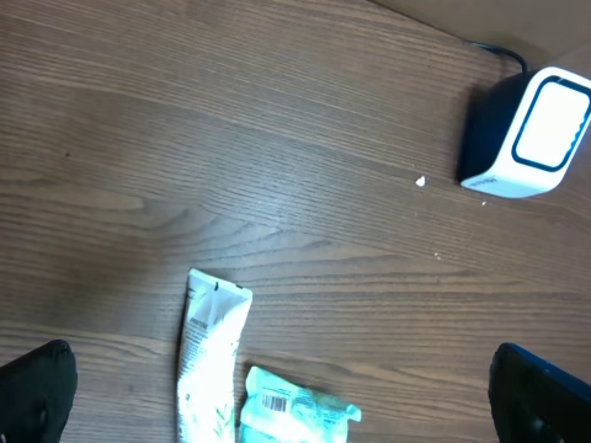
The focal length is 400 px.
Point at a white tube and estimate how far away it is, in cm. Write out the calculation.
Location: (219, 300)
Opposite edges: (180, 355), (234, 361)
Apparent size = √((234 − 180)² + (361 − 355)²) = 54 px
Actual size ≈ 4.6 cm
Distance from the camera = focal length × actual size ÷ apparent size = 400 × 4.6 ÷ 54 = 34.1 cm
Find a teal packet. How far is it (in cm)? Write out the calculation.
Location: (291, 414)
Opposite edges: (245, 404), (352, 404)
Apparent size = 352 − 245 = 107 px
Actual size ≈ 10.2 cm
Distance from the camera = focal length × actual size ÷ apparent size = 400 × 10.2 ÷ 107 = 38.1 cm
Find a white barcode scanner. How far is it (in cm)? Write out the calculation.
Location: (528, 121)
Opposite edges: (494, 194), (552, 68)
Apparent size = √((552 − 494)² + (194 − 68)²) = 139 px
Actual size ≈ 13.4 cm
Distance from the camera = focal length × actual size ÷ apparent size = 400 × 13.4 ÷ 139 = 38.6 cm
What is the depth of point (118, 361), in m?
0.355
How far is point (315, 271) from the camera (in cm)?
40.7
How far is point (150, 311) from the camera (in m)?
0.362
